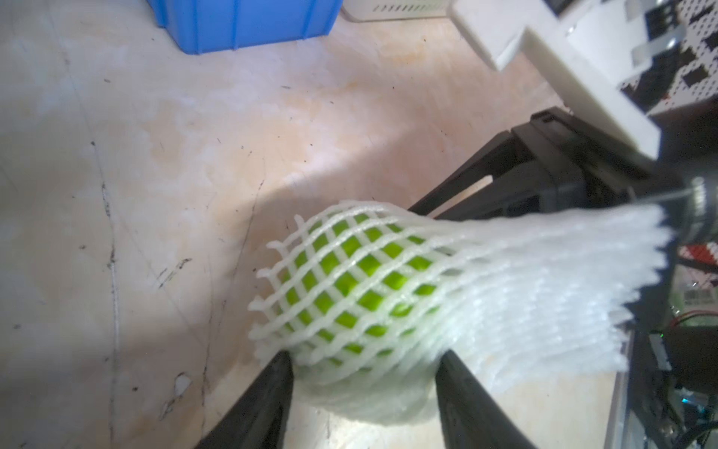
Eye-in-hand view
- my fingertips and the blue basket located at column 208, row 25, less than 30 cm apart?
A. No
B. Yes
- B.
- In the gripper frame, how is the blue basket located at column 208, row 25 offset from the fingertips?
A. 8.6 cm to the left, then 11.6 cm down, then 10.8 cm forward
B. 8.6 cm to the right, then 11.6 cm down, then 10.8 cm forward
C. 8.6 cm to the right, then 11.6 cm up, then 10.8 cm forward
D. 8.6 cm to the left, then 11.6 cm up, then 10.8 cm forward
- D.
